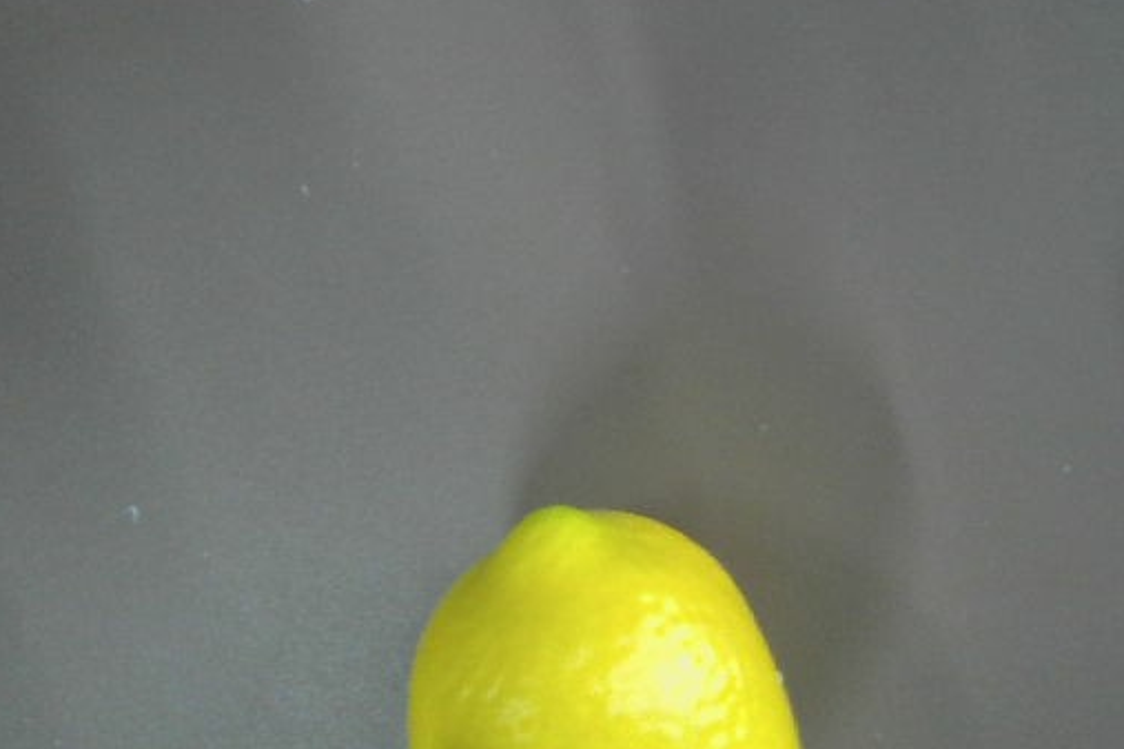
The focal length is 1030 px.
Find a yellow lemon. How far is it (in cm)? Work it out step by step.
Pixel: (597, 634)
Edge pixels: (426, 628), (757, 628)
Size in the image = 757 - 426 = 331 px
True size ≈ 5.5 cm
Depth = focal length · true size / size in the image = 1030 · 5.5 / 331 = 17.1 cm
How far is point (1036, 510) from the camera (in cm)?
19.3
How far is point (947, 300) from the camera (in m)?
0.189
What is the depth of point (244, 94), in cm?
19.5
